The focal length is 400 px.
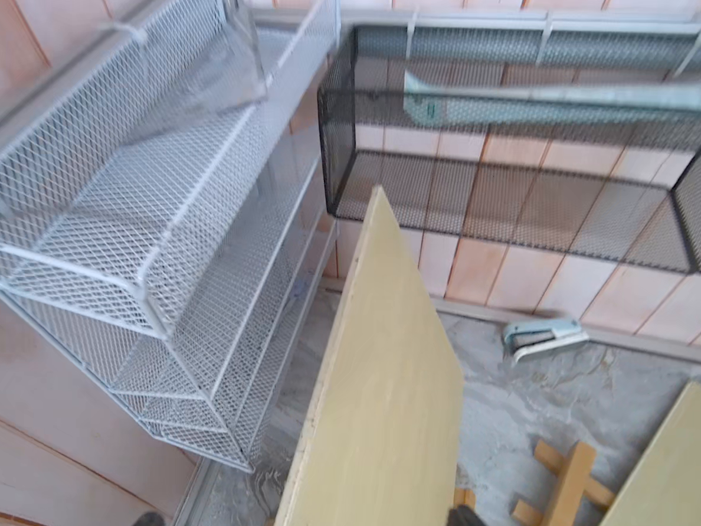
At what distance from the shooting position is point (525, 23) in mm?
371

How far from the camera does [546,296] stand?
0.62m

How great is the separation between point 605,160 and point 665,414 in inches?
12.45

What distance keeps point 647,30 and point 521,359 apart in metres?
0.37

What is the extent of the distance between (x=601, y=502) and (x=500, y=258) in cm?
29.7

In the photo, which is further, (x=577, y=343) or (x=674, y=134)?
(x=577, y=343)

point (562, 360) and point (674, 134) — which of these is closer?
point (674, 134)

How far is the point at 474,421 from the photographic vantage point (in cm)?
53.0

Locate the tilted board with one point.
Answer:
[383, 398]

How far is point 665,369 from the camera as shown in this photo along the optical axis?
1.872ft

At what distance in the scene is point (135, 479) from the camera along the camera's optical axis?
399 mm

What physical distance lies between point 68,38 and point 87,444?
320 mm

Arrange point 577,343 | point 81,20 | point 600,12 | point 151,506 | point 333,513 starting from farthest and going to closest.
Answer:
1. point 577,343
2. point 151,506
3. point 600,12
4. point 81,20
5. point 333,513

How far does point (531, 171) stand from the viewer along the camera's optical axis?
45.4 cm

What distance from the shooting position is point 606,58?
369mm

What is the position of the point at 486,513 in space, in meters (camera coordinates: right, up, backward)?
(0.157, -0.277, -0.464)

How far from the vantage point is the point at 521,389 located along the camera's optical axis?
21.88 inches

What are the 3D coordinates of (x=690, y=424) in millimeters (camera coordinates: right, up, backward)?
(415, -188, -524)
